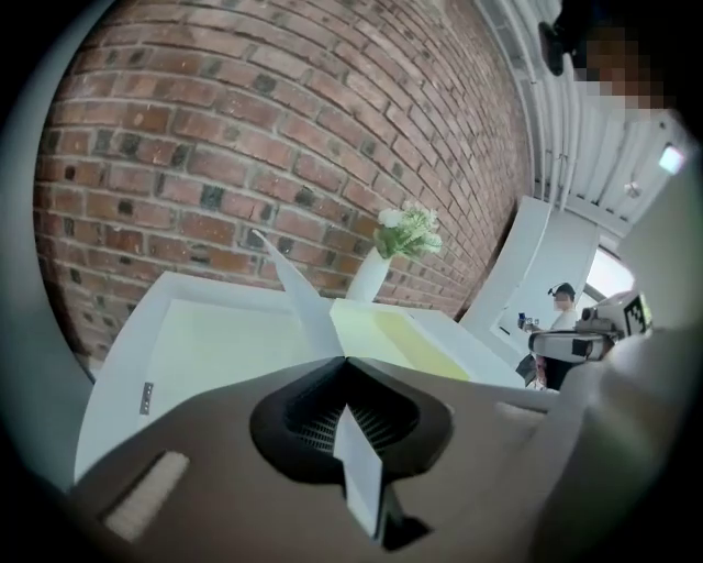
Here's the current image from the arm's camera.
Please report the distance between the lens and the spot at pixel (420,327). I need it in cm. 41cm
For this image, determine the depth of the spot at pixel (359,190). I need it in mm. 367mm
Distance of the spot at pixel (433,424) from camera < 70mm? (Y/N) Y
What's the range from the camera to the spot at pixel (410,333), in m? 0.38m
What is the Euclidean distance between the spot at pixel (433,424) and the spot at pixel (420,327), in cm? 41cm
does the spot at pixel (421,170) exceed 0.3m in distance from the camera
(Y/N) Y
